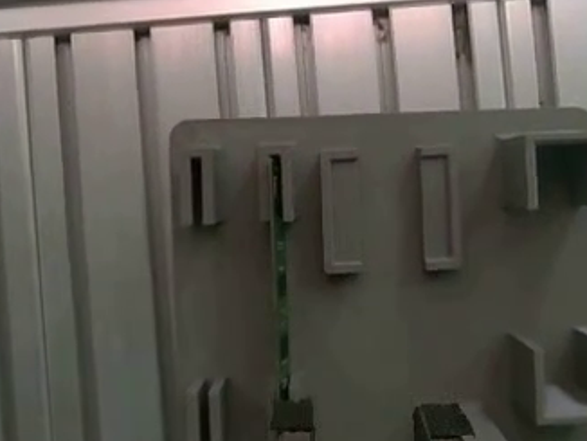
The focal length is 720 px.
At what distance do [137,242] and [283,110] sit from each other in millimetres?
97

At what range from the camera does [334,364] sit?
1.148 feet

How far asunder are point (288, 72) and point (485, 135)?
0.331 feet

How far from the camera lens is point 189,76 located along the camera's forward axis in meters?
0.352

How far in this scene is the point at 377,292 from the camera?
1.139ft

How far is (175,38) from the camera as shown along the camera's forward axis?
1.151 feet

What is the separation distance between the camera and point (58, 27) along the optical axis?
35.2 cm

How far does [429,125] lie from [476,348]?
0.361 feet

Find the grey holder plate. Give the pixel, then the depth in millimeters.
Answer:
[467, 310], 346 millimeters

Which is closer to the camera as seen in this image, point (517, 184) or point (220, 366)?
point (517, 184)

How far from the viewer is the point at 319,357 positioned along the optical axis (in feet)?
1.148

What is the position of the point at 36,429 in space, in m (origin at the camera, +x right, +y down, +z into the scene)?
(-0.125, 0.102, 0.362)

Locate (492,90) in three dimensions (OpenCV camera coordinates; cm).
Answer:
(9.9, -6.4, 34.7)

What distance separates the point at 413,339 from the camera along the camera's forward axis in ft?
1.142

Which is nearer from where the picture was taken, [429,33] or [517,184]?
[517,184]

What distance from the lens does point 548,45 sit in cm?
34.8

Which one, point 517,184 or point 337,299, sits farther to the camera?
point 337,299

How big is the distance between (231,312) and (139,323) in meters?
0.047
